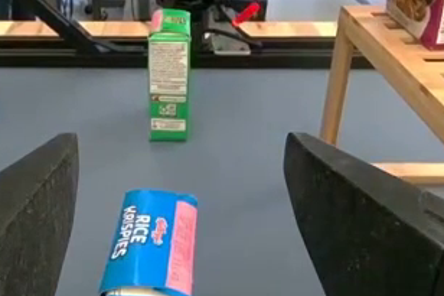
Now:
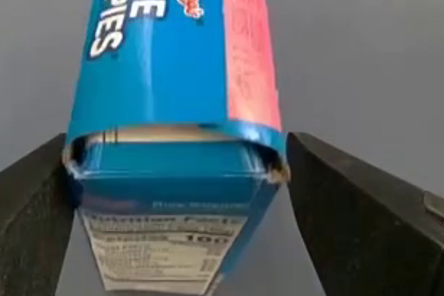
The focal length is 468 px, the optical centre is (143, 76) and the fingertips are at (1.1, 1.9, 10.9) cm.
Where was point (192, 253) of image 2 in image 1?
out of view
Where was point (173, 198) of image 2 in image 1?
out of view
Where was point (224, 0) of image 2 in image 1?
[172, 238]
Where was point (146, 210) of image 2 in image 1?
out of view
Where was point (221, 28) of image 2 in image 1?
[168, 249]
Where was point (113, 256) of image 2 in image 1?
out of view
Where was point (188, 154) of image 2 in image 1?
out of view
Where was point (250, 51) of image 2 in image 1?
[181, 260]
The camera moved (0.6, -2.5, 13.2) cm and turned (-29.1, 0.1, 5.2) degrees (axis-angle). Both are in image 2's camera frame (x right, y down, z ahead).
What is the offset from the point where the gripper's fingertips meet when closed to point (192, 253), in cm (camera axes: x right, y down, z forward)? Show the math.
In image 1: out of view, so can't triangulate
Estimated depth ≈ 12.2 cm
Right of the camera = (x - centre x) · depth / focal length = (192 - 143) · 12.2 / 468 = 1.3 cm
Down from the camera = (y - centre y) · depth / focal length = (253 - 76) · 12.2 / 468 = 4.6 cm
From the fingertips = (right, down, depth) - fingertips = (1.3, 4.6, 12.2) - (1.1, 1.9, 10.9) = (0.2, 2.7, 1.3) cm
Would closing now pinch that exact spot? no
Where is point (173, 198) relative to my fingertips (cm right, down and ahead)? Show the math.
In image 1: out of view, so can't triangulate
Estimated depth ≈ 9.0 cm
Right of the camera = (x - centre x) · depth / focal length = (173 - 143) · 9.0 / 468 = 0.6 cm
Down from the camera = (y - centre y) · depth / focal length = (198 - 76) · 9.0 / 468 = 2.3 cm
From the fingertips = (right, down, depth) - fingertips = (0.6, 2.3, 9.0) - (1.1, 1.9, 10.9) = (-0.5, 0.4, -1.9) cm
Would closing now pinch that exact spot? yes
